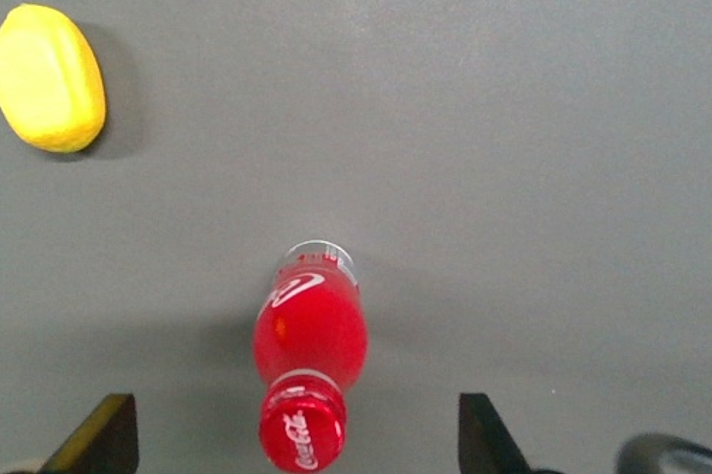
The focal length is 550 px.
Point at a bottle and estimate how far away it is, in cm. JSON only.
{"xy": [311, 328], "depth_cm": 21.6}
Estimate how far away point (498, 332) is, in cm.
35.5
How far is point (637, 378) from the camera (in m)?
0.361
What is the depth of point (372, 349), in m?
0.355
